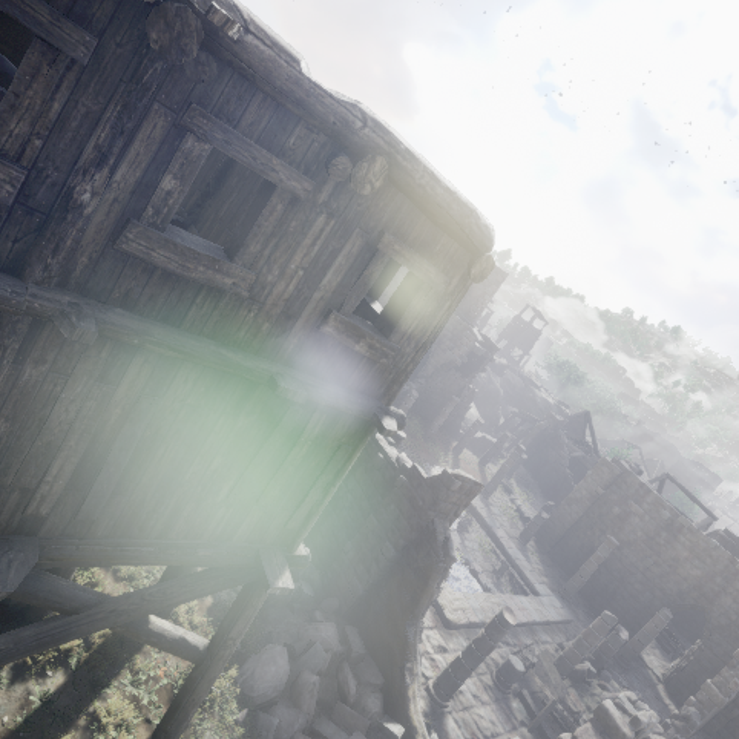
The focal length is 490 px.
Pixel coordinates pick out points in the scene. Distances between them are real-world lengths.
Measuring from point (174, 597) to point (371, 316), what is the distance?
16.0 feet

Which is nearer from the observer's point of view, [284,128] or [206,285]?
[284,128]

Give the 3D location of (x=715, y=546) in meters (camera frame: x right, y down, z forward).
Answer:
(16.91, 8.52, 24.59)

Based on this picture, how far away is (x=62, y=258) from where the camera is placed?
4212 millimetres

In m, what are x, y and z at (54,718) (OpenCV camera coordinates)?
(-4.89, 5.36, 8.17)

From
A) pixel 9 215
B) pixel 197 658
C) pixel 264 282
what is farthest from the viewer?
pixel 197 658

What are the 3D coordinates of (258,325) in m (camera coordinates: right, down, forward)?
(-1.25, -0.52, 5.52)

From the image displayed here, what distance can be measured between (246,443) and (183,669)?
6562 millimetres

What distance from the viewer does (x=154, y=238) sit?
443 cm

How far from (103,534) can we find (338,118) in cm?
539

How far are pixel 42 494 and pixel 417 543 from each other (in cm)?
961

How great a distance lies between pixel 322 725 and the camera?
1103cm

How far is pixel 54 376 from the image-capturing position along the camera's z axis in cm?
472

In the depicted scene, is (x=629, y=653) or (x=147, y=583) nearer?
(x=147, y=583)

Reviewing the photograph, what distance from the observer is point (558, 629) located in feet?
74.7

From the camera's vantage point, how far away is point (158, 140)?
409 cm

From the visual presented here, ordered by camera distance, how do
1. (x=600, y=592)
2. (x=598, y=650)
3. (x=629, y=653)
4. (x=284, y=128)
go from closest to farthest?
1. (x=284, y=128)
2. (x=598, y=650)
3. (x=629, y=653)
4. (x=600, y=592)

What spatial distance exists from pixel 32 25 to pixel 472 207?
15.4ft

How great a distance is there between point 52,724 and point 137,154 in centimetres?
876

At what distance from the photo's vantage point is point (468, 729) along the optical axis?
14.5 metres

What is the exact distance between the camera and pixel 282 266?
5.27 meters

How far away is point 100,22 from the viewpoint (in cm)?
352
